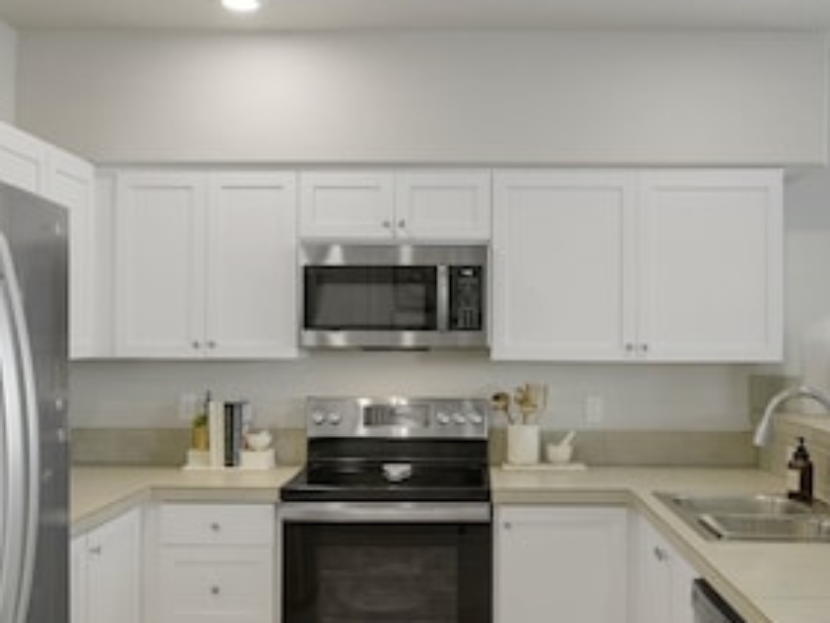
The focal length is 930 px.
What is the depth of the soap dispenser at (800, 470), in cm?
313.3
